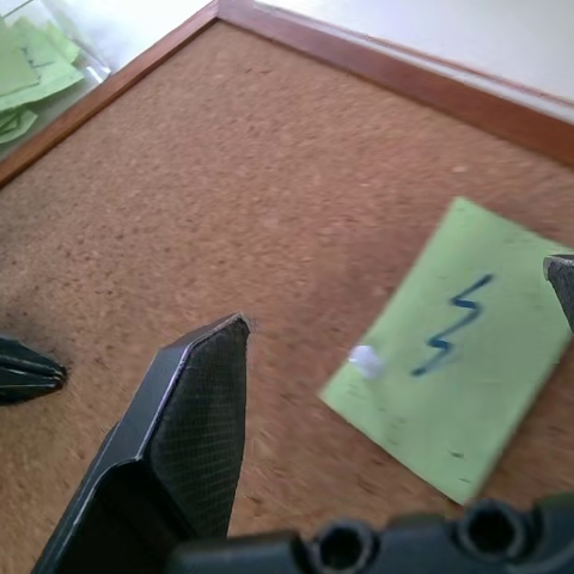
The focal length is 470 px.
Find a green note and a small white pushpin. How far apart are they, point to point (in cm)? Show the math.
Green note: pixel (470, 337), depth ≈ 15.0 cm
Small white pushpin: pixel (364, 358), depth ≈ 15.2 cm
Offset in the image plane ≈ 3.5 cm
Depth offset = 15.2 - 15.0 = 0.2 cm
Distance = √(offset in the image plane² + depth offset²) = √(3.5² + 0.2²) = 3.5 cm
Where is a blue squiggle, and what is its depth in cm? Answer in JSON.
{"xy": [438, 341], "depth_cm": 15.1}
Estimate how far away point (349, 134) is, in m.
0.207
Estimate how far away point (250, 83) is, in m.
0.241
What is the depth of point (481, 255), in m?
0.164
